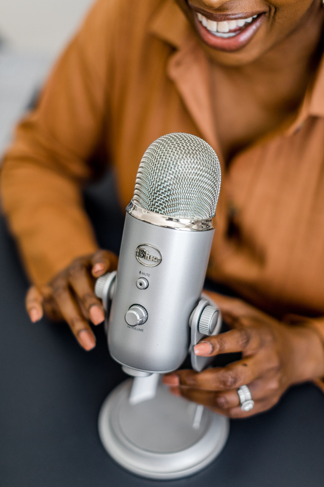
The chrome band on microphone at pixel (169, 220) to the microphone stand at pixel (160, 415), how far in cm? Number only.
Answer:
23.9
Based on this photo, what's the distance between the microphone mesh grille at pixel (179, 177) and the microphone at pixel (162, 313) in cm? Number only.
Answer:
11.8
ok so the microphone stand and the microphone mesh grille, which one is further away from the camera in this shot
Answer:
microphone stand
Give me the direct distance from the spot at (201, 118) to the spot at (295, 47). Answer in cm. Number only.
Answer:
14.3
